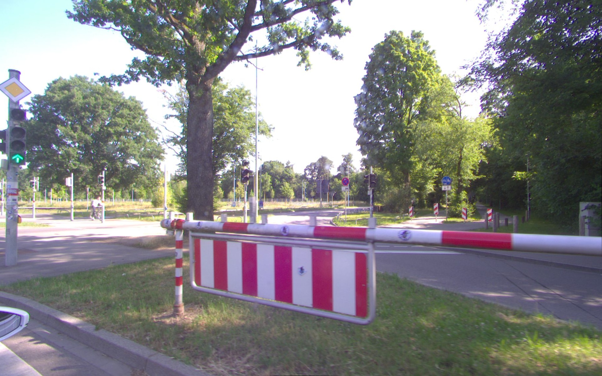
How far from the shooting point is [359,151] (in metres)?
38.6

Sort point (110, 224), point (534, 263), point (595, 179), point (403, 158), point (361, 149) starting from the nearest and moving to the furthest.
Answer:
point (534, 263) < point (595, 179) < point (110, 224) < point (403, 158) < point (361, 149)

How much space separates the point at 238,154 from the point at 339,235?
63.1 feet

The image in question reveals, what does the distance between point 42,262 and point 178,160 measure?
24649mm

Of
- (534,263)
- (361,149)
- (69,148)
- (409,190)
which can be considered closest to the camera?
(534,263)

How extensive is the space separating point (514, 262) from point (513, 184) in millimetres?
27488

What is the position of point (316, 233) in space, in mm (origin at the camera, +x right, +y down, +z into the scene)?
(765, 1933, 15436)

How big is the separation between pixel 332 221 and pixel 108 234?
15614mm

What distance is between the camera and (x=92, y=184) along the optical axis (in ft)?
145

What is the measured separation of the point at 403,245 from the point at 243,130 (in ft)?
63.6

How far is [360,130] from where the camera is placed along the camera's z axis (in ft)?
117

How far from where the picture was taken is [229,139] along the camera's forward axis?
2894 centimetres

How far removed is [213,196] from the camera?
10.8m

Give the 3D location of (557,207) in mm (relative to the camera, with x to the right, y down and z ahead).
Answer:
(11050, 570, 13268)

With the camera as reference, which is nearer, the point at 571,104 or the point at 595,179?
the point at 571,104

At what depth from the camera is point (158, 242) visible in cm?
974

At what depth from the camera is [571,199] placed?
42.0 ft

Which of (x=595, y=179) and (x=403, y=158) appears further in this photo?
(x=403, y=158)

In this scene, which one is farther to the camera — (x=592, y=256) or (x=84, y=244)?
(x=84, y=244)

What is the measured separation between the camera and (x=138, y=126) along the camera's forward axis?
156 feet

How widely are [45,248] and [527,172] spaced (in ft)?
107

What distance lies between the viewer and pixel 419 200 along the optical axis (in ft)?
166

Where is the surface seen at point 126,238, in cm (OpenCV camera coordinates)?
(-636, 159, 1122)
